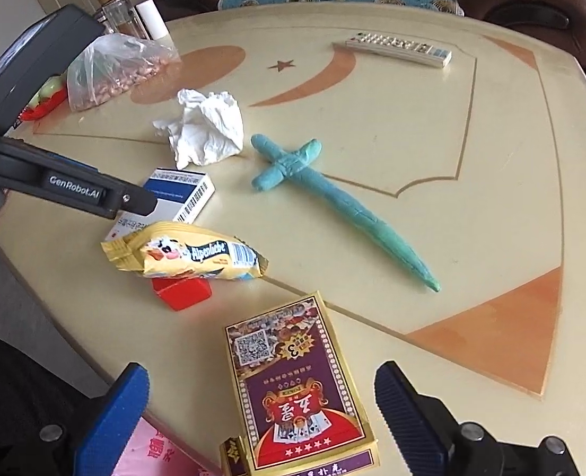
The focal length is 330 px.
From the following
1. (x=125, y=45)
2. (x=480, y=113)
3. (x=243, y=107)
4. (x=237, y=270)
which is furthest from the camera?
(x=125, y=45)

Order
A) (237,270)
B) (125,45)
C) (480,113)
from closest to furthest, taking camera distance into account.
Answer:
(237,270), (480,113), (125,45)

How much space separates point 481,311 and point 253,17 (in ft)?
2.345

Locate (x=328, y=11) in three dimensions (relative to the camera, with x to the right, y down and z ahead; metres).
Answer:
(0.084, -0.465, 0.546)

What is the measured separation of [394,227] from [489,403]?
132 mm

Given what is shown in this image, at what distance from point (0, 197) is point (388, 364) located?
21.4 cm

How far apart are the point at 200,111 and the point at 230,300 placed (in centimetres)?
16.9

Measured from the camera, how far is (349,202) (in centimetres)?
22.3

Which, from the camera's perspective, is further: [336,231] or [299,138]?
[299,138]

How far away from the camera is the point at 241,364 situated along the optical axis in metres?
0.159

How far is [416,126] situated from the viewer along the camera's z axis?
0.926ft

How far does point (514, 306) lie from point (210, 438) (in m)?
0.206

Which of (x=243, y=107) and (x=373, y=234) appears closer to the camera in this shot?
(x=373, y=234)

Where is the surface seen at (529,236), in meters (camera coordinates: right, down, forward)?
(0.177, -0.007, 0.197)

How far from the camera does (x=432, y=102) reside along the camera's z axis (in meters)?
0.304

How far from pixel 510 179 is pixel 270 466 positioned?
0.889ft

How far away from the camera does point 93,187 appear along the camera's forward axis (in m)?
0.141

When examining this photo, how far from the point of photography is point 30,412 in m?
0.269

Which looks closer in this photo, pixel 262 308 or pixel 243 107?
pixel 262 308

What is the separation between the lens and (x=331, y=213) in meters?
0.237

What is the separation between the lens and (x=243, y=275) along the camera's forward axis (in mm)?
207

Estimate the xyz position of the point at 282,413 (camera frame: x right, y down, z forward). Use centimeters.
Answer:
(-0.4, 8.2, 13.8)

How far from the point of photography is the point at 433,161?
252 millimetres
